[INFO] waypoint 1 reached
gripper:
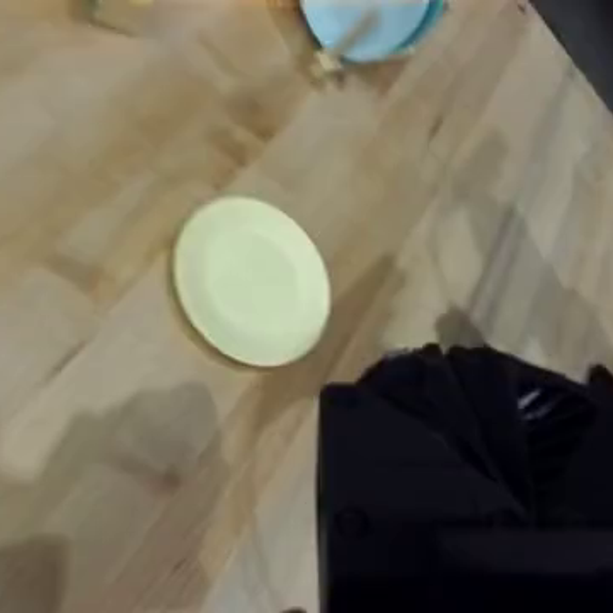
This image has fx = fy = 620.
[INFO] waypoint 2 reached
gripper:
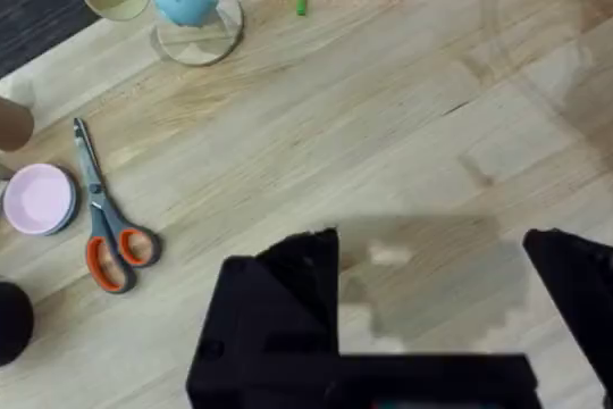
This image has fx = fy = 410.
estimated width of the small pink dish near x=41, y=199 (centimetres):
8.6
